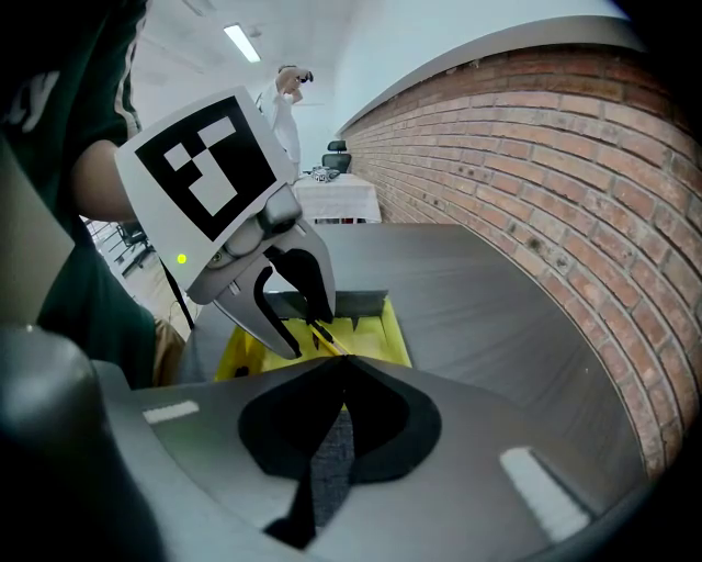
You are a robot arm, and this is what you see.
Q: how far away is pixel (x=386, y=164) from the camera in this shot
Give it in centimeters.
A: Its depth is about 115.6 centimeters.
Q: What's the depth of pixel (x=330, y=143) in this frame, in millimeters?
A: Somewhere near 2193 millimeters.
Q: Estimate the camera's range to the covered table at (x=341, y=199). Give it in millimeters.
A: Close to 1143 millimeters.
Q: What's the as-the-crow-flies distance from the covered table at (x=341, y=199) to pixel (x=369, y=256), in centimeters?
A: roughly 93.5 centimeters
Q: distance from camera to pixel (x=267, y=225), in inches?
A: Depth: 3.6 inches.
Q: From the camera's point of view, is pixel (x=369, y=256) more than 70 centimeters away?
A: No.
